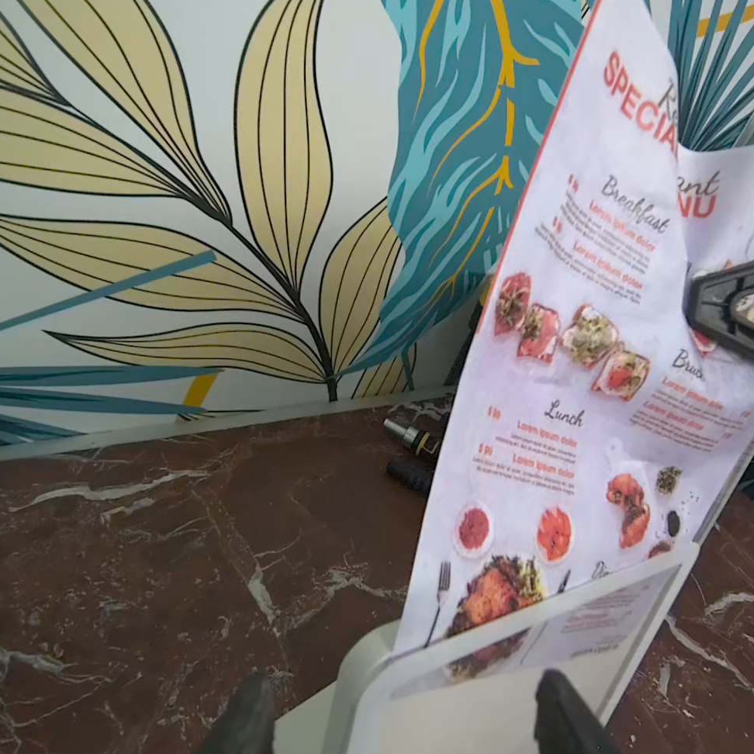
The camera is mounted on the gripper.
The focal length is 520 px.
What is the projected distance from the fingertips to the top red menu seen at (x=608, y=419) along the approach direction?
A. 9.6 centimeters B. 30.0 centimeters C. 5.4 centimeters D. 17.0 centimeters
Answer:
A
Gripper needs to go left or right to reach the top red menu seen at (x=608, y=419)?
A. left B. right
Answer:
B
